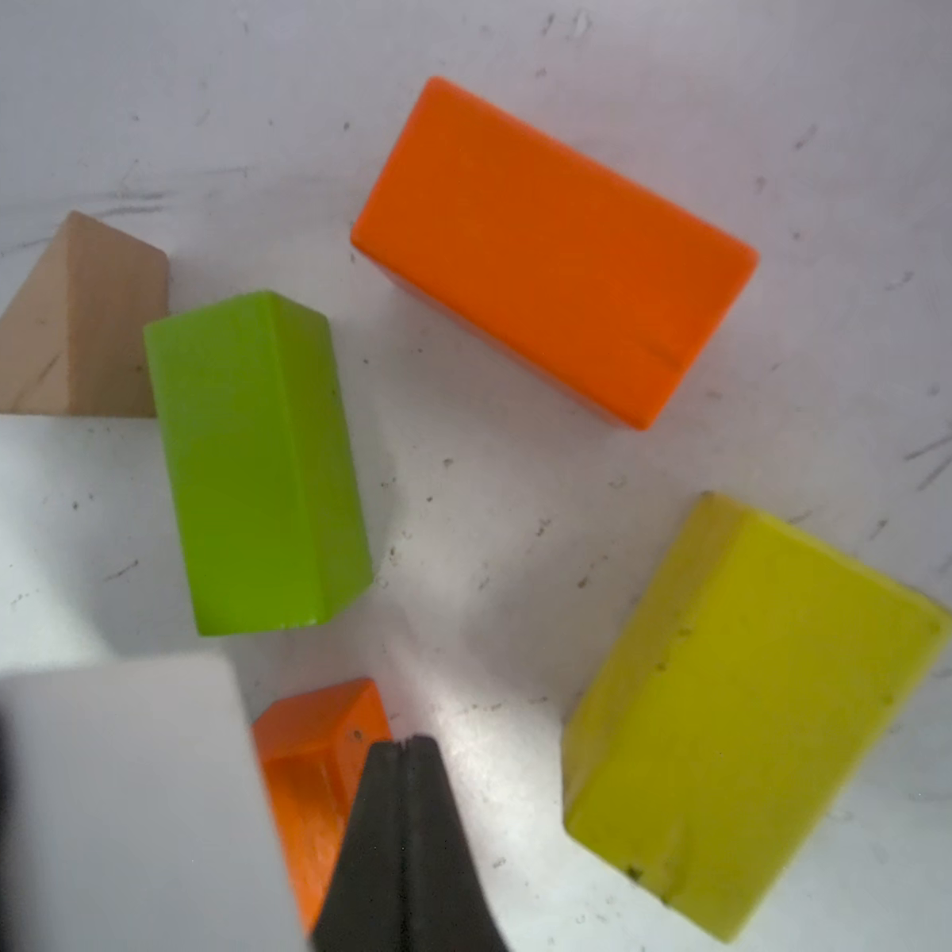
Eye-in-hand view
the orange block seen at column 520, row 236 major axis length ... 6 cm
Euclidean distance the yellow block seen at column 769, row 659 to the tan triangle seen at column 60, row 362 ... 14 cm
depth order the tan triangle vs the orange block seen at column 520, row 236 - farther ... The tan triangle
